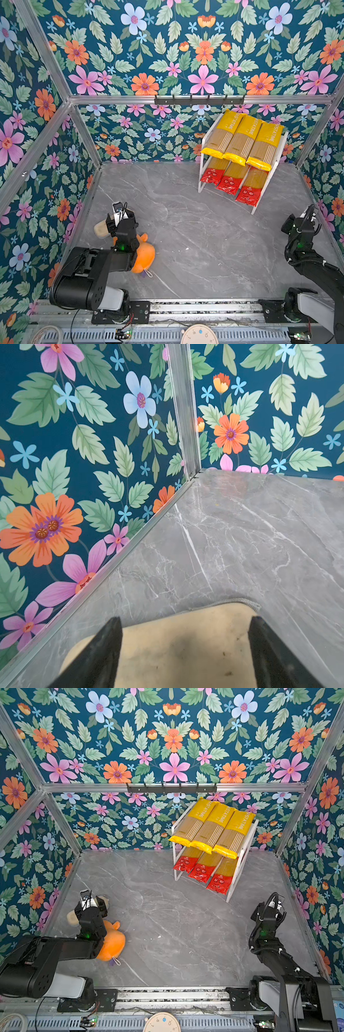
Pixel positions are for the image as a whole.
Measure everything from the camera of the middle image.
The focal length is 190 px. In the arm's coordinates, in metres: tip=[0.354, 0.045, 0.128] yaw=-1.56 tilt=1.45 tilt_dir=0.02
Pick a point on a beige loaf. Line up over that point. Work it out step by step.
Beige loaf: at (181, 648)
Spot straight below the gripper: (197, 684)
Gap right in the image ~ -0.012 m
Gap up in the image ~ 0.022 m
Image right, in the arm's axes = (cos(yaw), sin(yaw)) = (cos(-1.56), sin(-1.56)) = (0.011, -1.000)
Image up, in the arm's axes = (-sin(yaw), cos(yaw)) = (1.000, 0.011)
Move = gap right * image right + gap up * image up = -0.012 * (0.011, -1.000) + 0.022 * (1.000, 0.011) = (0.022, 0.012) m
New position = tip + move = (0.354, 0.045) + (0.022, 0.012) = (0.376, 0.057) m
Distance to move = sqrt(0.022**2 + 0.012**2) = 0.025 m
Lined up before the move (within 0.02 m)? 0.025 >= 0.02, so no
